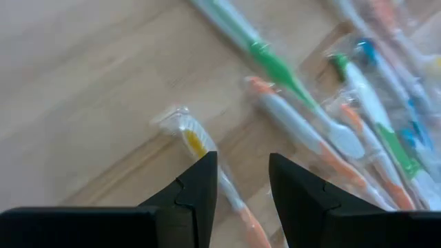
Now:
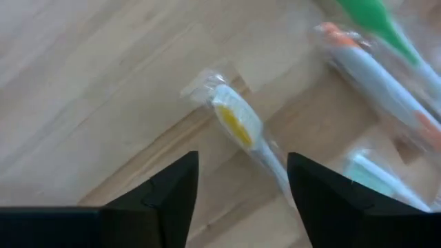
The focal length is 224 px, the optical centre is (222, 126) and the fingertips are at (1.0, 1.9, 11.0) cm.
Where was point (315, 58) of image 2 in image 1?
[245, 101]
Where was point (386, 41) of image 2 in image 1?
[293, 92]
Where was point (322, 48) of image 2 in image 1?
[250, 93]
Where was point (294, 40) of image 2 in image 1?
[228, 87]
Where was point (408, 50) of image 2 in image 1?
[308, 98]
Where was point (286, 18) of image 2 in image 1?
[223, 70]
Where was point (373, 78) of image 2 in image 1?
[289, 117]
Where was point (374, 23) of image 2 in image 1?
[283, 79]
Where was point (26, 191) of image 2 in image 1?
out of view
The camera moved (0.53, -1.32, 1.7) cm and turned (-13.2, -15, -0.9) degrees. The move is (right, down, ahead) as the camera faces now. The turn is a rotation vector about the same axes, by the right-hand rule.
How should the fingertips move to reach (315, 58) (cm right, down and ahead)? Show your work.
Same point in image 1: (245, 101)
Lens distortion: small
With the camera's turn undone = (245, 101) rotated by (13.2, 15, 0.9) degrees = (312, 43)
Parallax in y = 43 - 58 = -15 px
Pixels from centre = 43 - 126 = -83 px
Depth = (focal length · move down - pixels from centre · move ahead) / parallax = (224 · (-1.32) - (-83) · 1.7) / (-15) = (-295.68 - (-141.1)) / (-15) = -154.58 / (-15) = 10.3 cm
Right of the camera = (x - centre x) · depth / focal length = (315 - 222) · 10.3 / 224 = 4.3 cm
Down from the camera = (y - centre y) · depth / focal length = (58 - 126) · 10.3 / 224 = -3.1 cm
Offset = (right, down, depth) - fingertips = (4.3, -3.1, 10.3) - (1.0, 1.9, 11.0) = (3.3, -5.0, -0.7) cm
Between the fingers? no
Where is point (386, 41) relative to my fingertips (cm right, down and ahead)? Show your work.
Same point in image 1: (293, 92)
Lens distortion: small
With the camera's turn undone = (293, 92) rotated by (13.2, 15, 0.9) degrees = (375, 29)
Parallax in y = 29 - 41 = -12 px
Pixels from centre = 29 - 126 = -97 px
Depth = (focal length · move down - pixels from centre · move ahead) / parallax = (224 · (-1.32) - (-97) · 1.7) / (-12) = (-295.68 - (-164.9)) / (-12) = -130.78 / (-12) = 10.9 cm
Right of the camera = (x - centre x) · depth / focal length = (386 - 222) · 10.9 / 224 = 8.0 cm
Down from the camera = (y - centre y) · depth / focal length = (41 - 126) · 10.9 / 224 = -4.1 cm
Offset = (right, down, depth) - fingertips = (8.0, -4.1, 10.9) - (1.0, 1.9, 11.0) = (7.0, -6.0, -0.1) cm
Between the fingers? no
